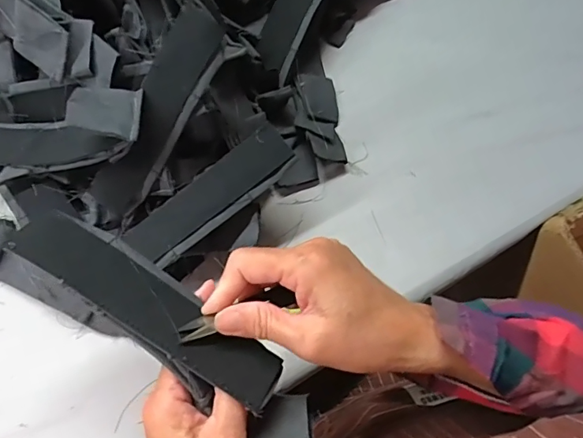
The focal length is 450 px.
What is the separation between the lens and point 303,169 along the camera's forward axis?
46.1 cm

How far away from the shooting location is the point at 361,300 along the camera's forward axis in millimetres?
248

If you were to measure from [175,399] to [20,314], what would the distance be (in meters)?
0.236

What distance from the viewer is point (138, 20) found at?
0.369m

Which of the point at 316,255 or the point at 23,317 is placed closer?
the point at 316,255

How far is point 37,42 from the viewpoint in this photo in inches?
14.65

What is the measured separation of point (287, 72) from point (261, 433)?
0.330 m

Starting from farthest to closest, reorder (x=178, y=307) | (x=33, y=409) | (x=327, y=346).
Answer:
(x=33, y=409) > (x=178, y=307) > (x=327, y=346)

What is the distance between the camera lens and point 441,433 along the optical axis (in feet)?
1.072

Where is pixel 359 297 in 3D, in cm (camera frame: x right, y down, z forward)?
(3.7, 4.3, 24.9)

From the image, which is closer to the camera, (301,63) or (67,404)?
(67,404)

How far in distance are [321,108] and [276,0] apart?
123 millimetres

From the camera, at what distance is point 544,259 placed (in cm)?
47.5

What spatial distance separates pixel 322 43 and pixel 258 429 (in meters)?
0.412

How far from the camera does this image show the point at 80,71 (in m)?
0.364

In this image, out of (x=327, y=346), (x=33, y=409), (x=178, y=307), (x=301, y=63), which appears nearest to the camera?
(x=327, y=346)

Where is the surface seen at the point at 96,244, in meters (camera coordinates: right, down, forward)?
(-0.125, 0.016, 0.284)

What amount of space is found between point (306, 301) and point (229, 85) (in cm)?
23.5

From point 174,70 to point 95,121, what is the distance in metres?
0.072

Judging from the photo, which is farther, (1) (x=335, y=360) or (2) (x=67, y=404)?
(2) (x=67, y=404)

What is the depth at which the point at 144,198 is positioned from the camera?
1.301ft

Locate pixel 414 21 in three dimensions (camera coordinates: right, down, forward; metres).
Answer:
(0.149, -0.239, 0.557)

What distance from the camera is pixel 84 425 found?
1.233 feet
